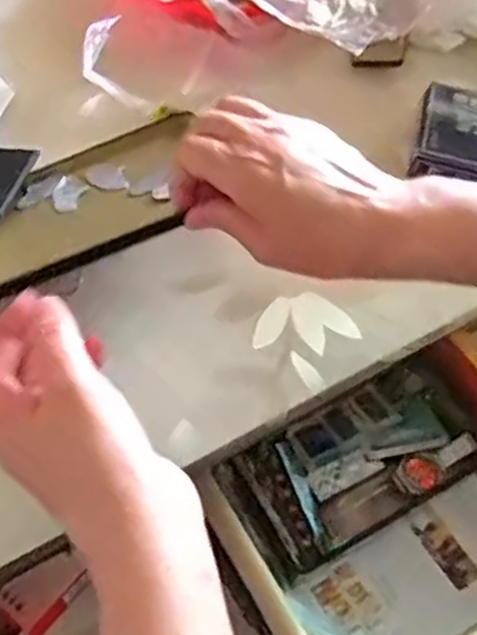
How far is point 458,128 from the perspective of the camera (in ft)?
1.707

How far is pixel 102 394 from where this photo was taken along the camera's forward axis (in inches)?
11.49

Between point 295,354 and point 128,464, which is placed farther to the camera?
point 295,354

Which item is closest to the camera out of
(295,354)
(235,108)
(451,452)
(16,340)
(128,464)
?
(128,464)

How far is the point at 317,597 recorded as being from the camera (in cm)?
64.2

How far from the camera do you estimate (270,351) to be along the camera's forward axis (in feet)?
1.532

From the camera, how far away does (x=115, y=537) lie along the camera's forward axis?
0.270m

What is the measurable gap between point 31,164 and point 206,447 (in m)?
0.219

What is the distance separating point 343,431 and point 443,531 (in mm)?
117

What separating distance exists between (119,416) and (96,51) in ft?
1.138

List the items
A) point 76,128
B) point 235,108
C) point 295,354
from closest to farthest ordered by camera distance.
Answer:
point 235,108 < point 295,354 < point 76,128

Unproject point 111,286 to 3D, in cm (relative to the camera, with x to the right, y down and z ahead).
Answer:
(-8.2, -2.0, 48.1)

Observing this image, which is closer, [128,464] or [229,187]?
[128,464]

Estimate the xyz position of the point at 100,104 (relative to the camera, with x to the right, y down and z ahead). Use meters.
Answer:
(-0.103, -0.159, 0.549)

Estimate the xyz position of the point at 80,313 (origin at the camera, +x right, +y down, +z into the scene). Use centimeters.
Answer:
(-10.1, -0.2, 47.4)

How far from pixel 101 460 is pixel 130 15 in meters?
0.417

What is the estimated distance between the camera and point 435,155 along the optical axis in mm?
514

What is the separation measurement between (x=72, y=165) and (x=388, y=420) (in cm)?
36.3

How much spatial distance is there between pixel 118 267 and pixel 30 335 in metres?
0.135

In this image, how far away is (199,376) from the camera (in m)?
0.467

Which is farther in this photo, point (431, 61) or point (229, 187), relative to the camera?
point (431, 61)

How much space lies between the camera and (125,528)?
10.67 inches

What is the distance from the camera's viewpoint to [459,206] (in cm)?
36.5
